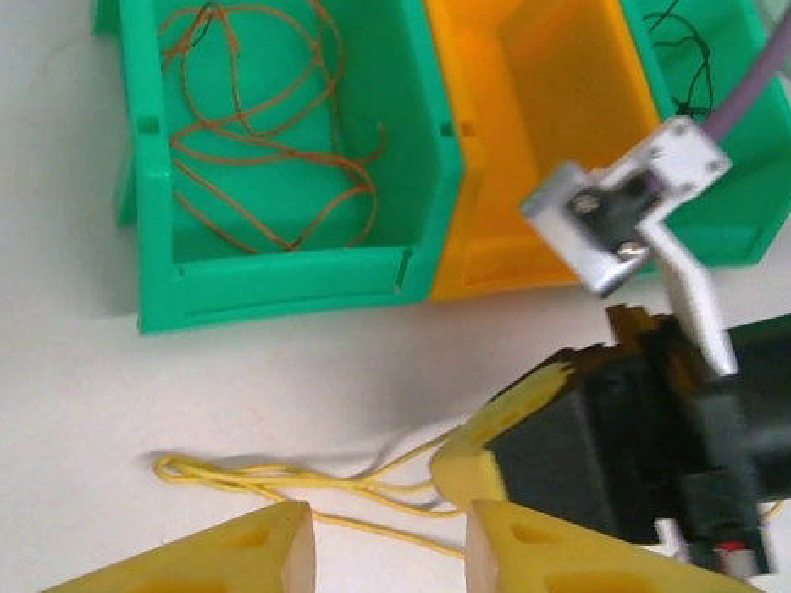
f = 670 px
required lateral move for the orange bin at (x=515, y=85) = right
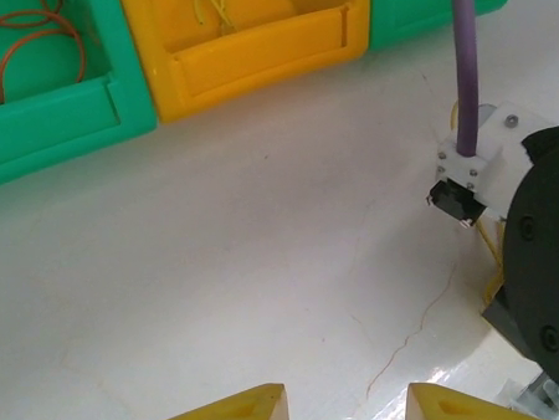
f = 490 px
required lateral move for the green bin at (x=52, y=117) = left
